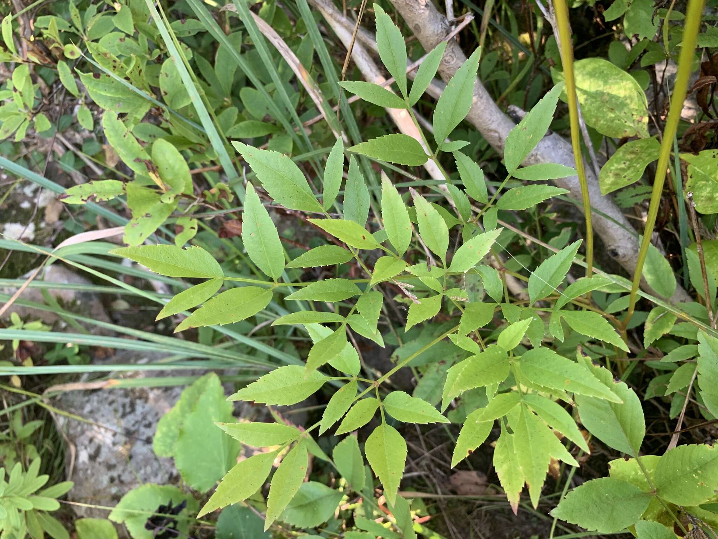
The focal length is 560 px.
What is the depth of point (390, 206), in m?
0.306
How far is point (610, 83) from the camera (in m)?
0.422
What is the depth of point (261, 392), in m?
0.318
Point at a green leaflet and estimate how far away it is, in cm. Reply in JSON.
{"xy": [173, 261], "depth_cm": 30.9}
